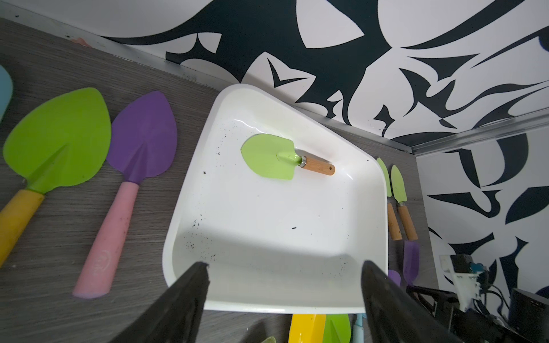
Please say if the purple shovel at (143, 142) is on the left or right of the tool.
That's left.
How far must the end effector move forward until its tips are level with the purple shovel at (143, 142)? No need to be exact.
Still 16cm.
